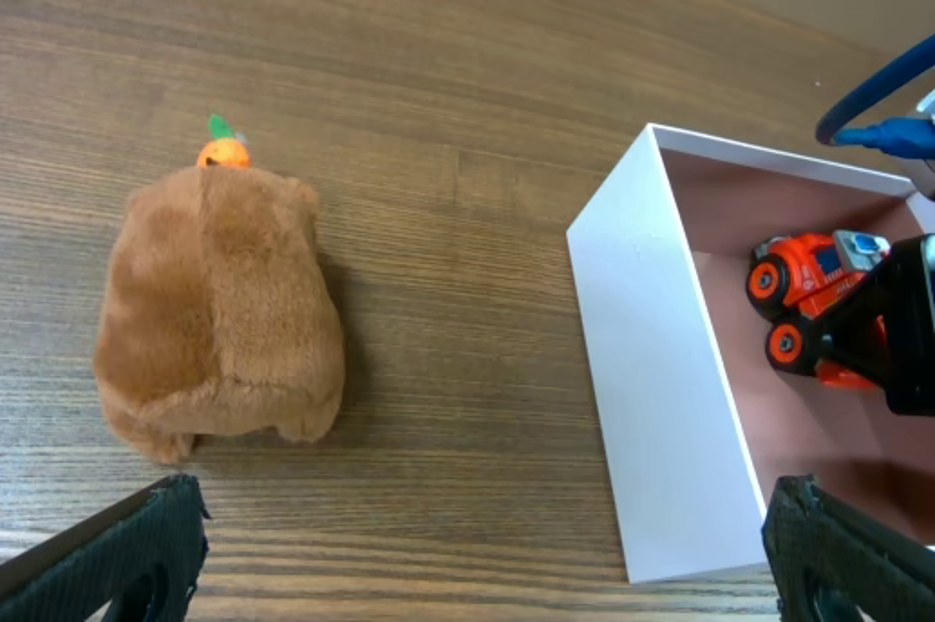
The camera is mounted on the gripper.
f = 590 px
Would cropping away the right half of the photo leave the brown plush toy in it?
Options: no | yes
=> yes
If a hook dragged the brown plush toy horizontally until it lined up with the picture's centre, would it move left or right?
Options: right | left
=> right
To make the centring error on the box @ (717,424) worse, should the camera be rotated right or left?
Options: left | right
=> left
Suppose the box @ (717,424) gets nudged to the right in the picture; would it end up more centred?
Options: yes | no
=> no
